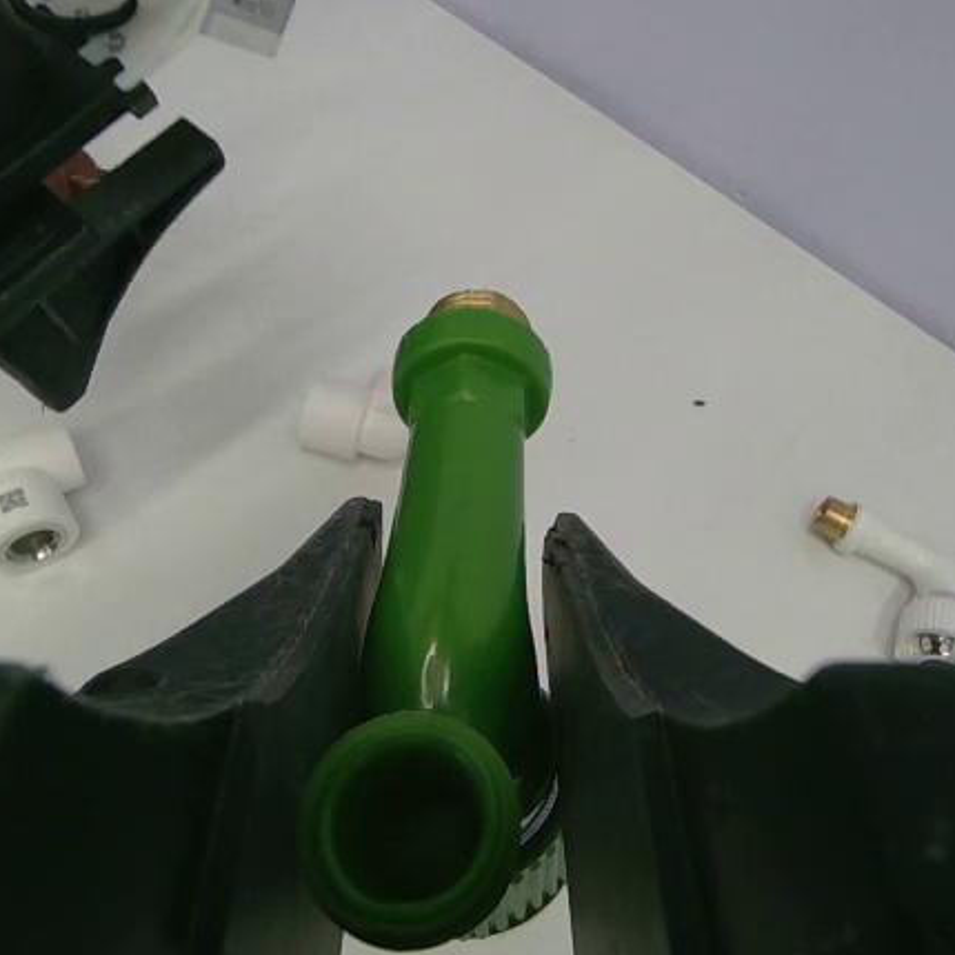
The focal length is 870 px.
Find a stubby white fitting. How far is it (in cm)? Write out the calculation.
Pixel: (25, 525)
Opposite edges: (8, 441), (49, 563)
Apparent size = √((49 − 8)² + (563 − 441)²) = 129 px
Physical size ≈ 5.5 cm
Depth = focal length × physical size / apparent size = 870 × 5.5 / 129 = 37.1 cm
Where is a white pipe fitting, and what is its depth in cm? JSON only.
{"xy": [953, 591], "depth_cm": 42.7}
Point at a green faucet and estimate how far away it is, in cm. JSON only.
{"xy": [431, 845], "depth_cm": 8.7}
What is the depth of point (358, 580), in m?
0.113
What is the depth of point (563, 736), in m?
0.081
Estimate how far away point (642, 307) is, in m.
0.534
